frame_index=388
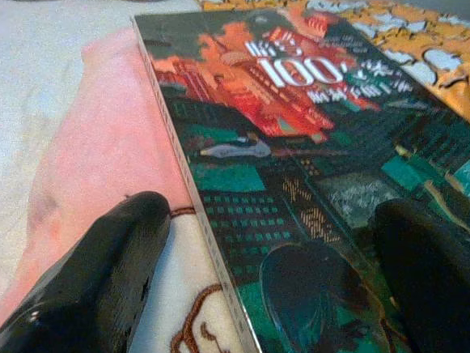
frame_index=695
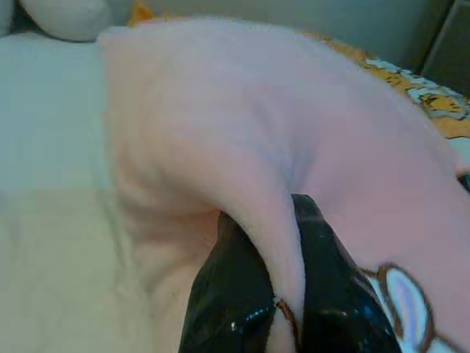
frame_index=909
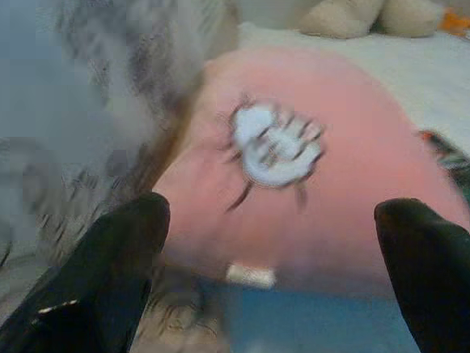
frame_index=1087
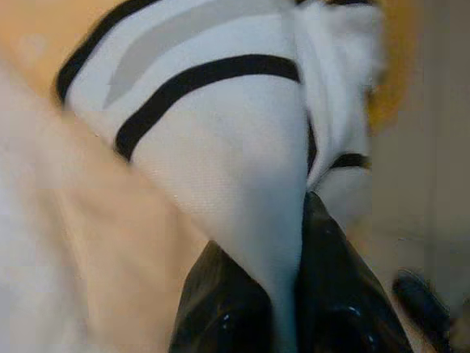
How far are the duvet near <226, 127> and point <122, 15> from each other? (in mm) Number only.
59

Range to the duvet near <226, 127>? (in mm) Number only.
69

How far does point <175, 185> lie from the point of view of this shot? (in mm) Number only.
68

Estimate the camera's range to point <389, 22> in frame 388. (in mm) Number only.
831

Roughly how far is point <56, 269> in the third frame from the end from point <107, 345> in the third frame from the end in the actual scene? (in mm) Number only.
99

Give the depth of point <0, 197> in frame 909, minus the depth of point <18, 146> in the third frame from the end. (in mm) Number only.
-324

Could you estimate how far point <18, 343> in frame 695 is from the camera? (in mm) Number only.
269

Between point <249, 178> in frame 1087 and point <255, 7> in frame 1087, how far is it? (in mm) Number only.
53

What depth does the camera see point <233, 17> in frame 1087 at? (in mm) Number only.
87

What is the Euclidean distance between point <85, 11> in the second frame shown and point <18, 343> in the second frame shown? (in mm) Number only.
861

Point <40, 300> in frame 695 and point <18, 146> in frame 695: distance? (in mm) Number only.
273

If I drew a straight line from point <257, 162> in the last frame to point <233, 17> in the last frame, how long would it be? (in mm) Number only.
46

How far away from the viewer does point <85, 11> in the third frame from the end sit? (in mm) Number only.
874

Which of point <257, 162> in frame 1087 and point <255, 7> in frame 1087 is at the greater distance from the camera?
point <255, 7> in frame 1087

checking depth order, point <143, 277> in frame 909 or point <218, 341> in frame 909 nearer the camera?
point <143, 277> in frame 909

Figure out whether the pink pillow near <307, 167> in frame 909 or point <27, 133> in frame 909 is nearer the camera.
point <27, 133> in frame 909

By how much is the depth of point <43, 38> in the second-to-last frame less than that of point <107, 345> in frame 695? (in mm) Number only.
86

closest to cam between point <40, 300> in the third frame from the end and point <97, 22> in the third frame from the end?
point <40, 300> in the third frame from the end

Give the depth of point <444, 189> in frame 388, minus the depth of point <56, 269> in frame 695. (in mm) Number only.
-202

